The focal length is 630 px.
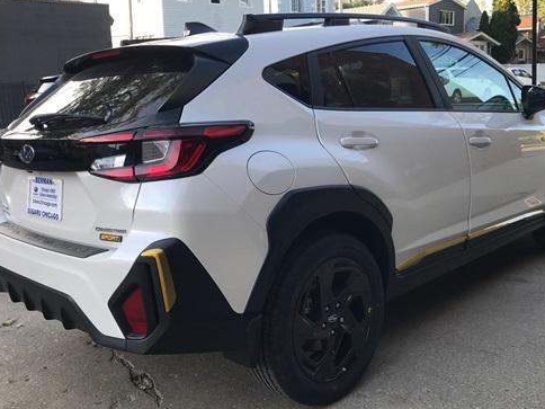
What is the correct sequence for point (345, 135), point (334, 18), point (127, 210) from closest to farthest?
point (127, 210)
point (345, 135)
point (334, 18)

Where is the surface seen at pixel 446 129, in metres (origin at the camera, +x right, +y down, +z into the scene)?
(0.98, -0.42, 3.56)

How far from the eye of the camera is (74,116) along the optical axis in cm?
279

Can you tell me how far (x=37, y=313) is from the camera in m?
4.29

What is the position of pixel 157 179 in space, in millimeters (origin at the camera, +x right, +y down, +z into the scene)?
(-440, -94, 2426)

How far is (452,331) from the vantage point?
3748mm

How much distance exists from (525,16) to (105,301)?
67777 millimetres

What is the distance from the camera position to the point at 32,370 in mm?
3489

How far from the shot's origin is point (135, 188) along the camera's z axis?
2.46 metres

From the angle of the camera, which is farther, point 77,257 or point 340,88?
point 340,88

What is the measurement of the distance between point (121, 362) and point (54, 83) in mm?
1585

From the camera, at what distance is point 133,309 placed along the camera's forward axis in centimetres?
245

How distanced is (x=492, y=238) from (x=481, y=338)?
0.73 metres

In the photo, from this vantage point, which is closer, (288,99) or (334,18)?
(288,99)

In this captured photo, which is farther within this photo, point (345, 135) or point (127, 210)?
point (345, 135)

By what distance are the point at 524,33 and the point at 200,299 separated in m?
68.7

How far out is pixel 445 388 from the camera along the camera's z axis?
3.08 m

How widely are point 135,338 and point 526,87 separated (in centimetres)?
322

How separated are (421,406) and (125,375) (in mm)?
1551

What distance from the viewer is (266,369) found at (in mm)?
2721

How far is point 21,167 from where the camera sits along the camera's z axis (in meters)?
2.98

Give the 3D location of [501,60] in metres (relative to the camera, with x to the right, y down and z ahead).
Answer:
(18.74, -11.79, 51.69)

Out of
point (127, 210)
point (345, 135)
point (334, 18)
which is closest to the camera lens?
point (127, 210)
